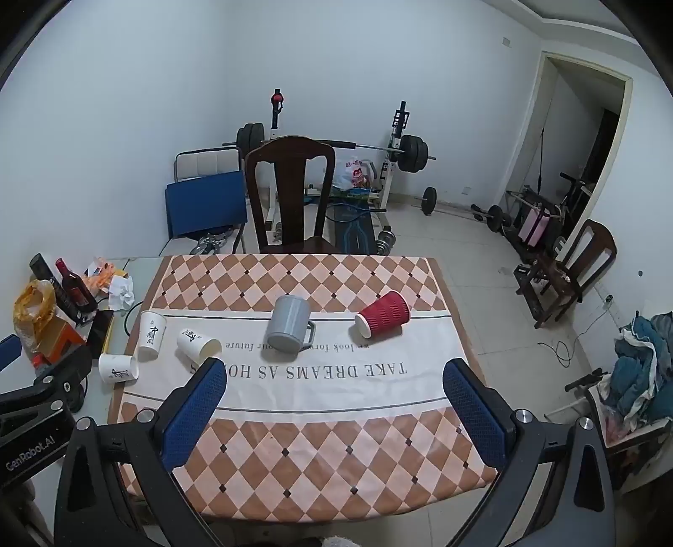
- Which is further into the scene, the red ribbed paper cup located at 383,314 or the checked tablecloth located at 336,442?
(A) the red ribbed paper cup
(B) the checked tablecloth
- (A) the red ribbed paper cup
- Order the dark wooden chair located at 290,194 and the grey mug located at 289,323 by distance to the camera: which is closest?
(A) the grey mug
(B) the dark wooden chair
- (A) the grey mug
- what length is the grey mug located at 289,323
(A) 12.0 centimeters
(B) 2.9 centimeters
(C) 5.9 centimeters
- (A) 12.0 centimeters
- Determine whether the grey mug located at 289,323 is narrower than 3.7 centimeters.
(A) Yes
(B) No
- (B) No
